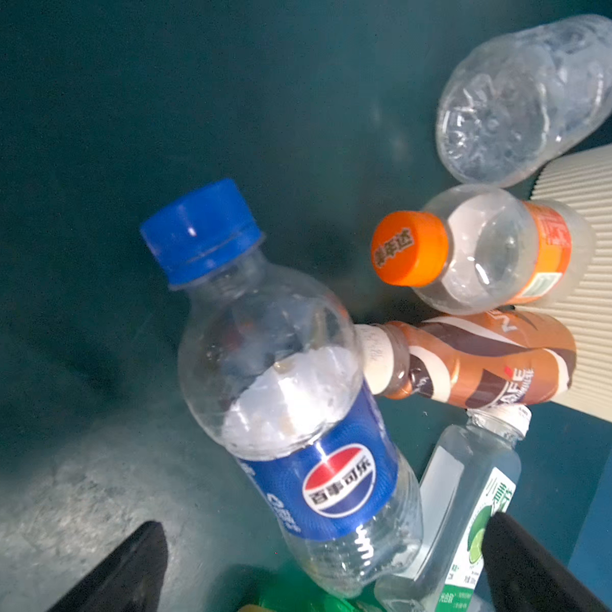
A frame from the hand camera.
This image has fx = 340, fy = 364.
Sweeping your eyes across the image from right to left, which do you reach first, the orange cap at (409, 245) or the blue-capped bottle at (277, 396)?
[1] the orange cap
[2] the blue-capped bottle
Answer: 1
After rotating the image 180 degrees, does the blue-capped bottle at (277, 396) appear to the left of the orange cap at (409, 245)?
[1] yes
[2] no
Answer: 2
